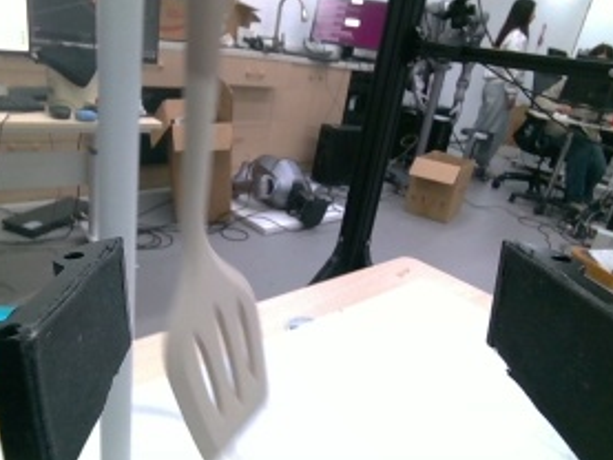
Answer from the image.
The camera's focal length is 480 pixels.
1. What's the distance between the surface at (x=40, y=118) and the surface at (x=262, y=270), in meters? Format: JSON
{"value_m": 1.06}
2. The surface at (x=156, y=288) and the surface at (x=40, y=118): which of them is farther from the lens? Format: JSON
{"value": "surface at (x=156, y=288)"}
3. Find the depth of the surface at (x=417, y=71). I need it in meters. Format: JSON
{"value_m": 3.73}
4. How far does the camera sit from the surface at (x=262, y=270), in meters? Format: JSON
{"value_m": 2.10}
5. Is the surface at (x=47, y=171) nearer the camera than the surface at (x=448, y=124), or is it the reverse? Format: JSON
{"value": "surface at (x=47, y=171)"}
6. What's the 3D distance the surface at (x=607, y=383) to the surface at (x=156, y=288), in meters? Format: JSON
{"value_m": 1.84}
